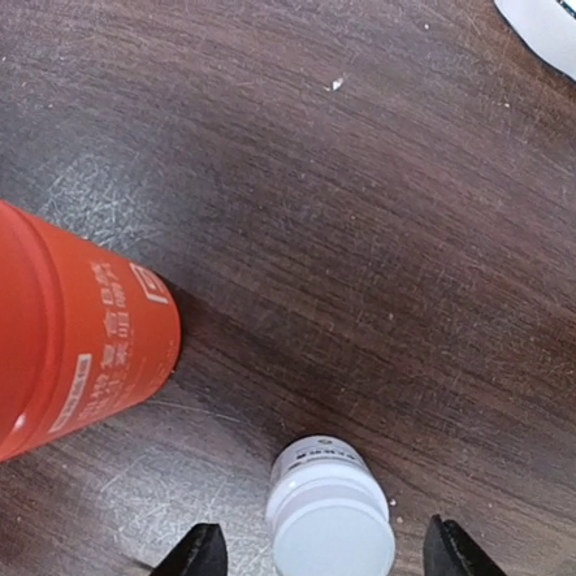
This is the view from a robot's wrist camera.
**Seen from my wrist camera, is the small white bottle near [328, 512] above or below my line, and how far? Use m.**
Up: 0.010 m.

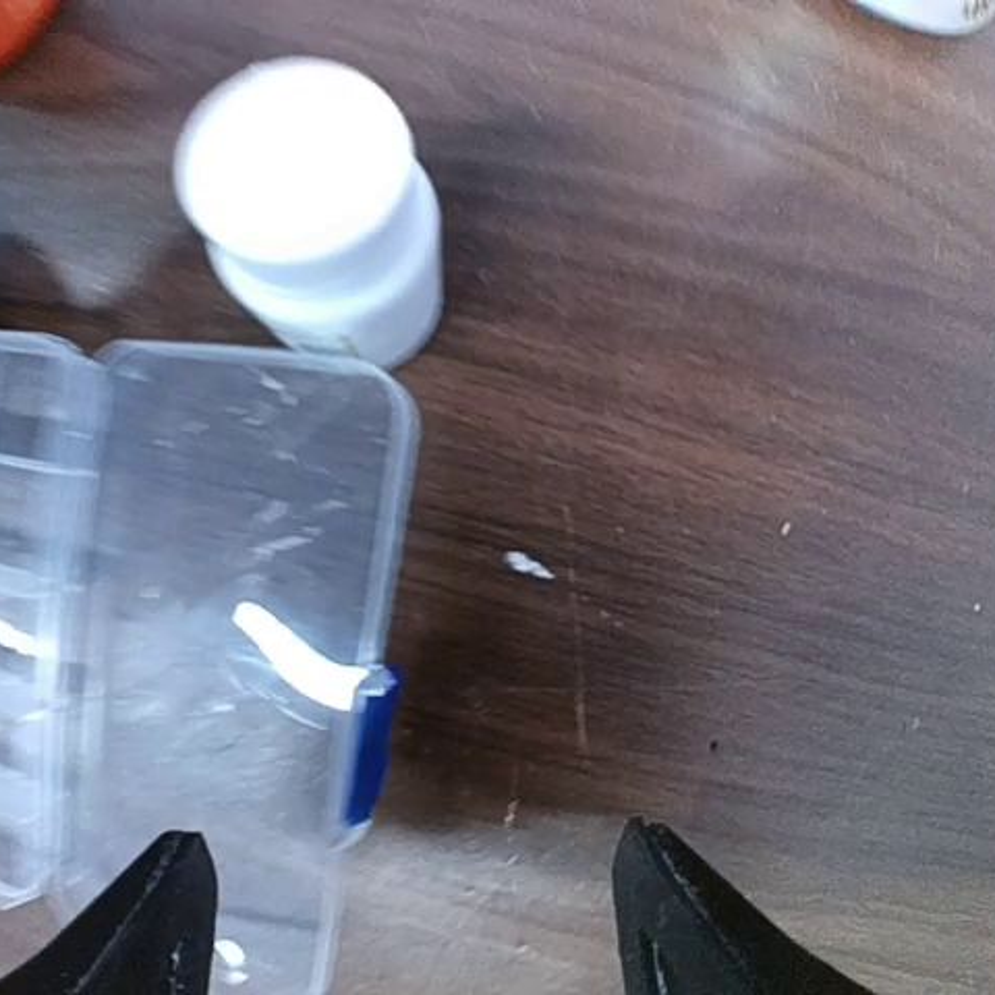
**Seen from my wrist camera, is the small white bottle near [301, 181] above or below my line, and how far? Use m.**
Up: 0.090 m.

